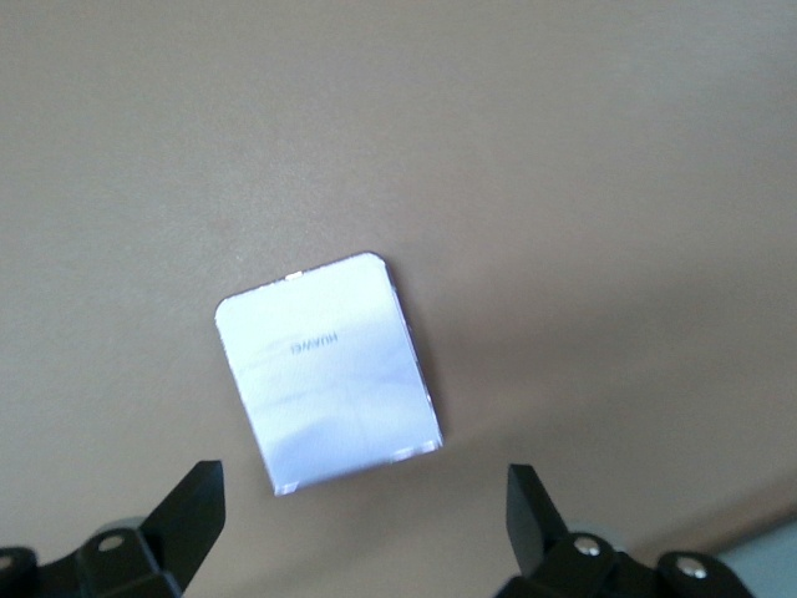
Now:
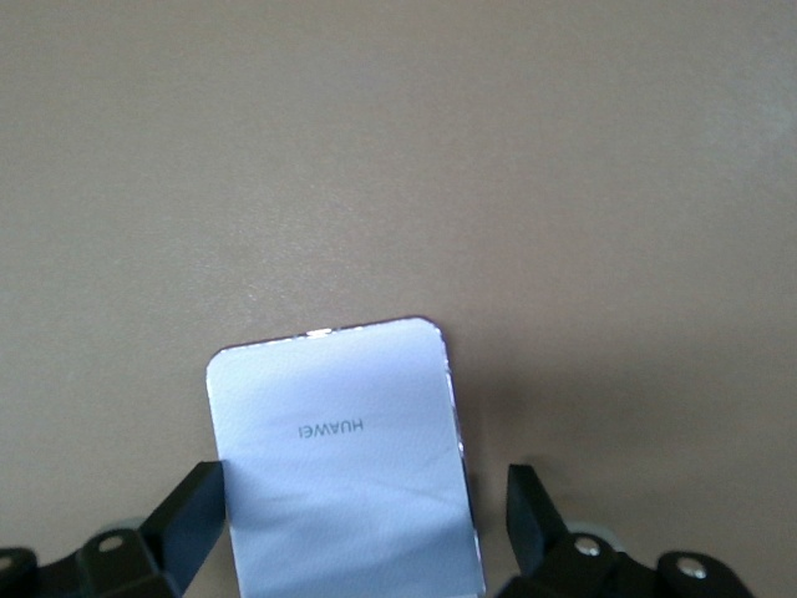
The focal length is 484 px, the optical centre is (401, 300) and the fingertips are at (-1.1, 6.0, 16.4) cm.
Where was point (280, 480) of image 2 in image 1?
[284, 386]
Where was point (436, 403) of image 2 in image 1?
[388, 313]
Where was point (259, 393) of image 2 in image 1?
[257, 326]
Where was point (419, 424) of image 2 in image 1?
[377, 330]
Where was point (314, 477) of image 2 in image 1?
[308, 380]
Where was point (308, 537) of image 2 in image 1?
[310, 424]
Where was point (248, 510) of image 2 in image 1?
[264, 412]
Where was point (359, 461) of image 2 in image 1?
[338, 363]
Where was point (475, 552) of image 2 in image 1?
[431, 414]
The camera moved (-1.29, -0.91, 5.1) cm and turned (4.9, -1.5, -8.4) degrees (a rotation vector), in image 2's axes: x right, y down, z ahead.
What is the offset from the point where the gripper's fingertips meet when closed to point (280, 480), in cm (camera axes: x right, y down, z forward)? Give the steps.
In image 1: (284, 386)
Lens distortion: small
With the camera's turn undone = (284, 386) rotated by (-4.9, 1.5, 8.4) degrees = (281, 411)
Shift in y = 411 − 480 = -69 px
Pixels from centre = 411 − 300 = 111 px
Depth = (focal length × move down − pixels from centre × move ahead) ÷ shift = (484 × (-0.91) − 111 × 5.1) ÷ (-69) = (-440.44 − 566.1) ÷ (-69) = -1006.54 ÷ (-69) = 14.6 cm
Right of the camera = (x − centre x) × depth ÷ focal length = (280 − 401) × 14.6 ÷ 484 = -3.6 cm
Down from the camera = (y − centre y) × depth ÷ focal length = (480 − 300) × 14.6 ÷ 484 = 5.4 cm
From the fingertips = (right, down, depth) − fingertips = (-3.6, 5.4, 14.6) − (-1.1, 6.0, 16.4) = (-2.5, -0.6, -1.8) cm
Would closing now pinch that exact spot? maybe
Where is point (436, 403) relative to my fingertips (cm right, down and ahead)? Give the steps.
In image 1: (388, 313)
Lens distortion: small
With the camera's turn undone = (388, 313) rotated by (-4.9, 1.5, 8.4) degrees = (396, 353)
Shift in y = 353 − 403 = -50 px
Pixels from centre = 353 − 300 = 53 px
Depth = (focal length × move down − pixels from centre × move ahead) ÷ shift = (484 × (-0.91) − 53 × 5.1) ÷ (-50) = (-440.44 − 270.3) ÷ (-50) = -710.74 ÷ (-50) = 14.2 cm
Right of the camera = (x − centre x) × depth ÷ focal length = (436 − 401) × 14.2 ÷ 484 = 1.0 cm
Down from the camera = (y − centre y) × depth ÷ focal length = (403 − 300) × 14.2 ÷ 484 = 3.0 cm
From the fingertips = (right, down, depth) − fingertips = (1.0, 3.0, 14.2) − (-1.1, 6.0, 16.4) = (2.1, -3.0, -2.2) cm
Would closing now pinch that exact spot? no
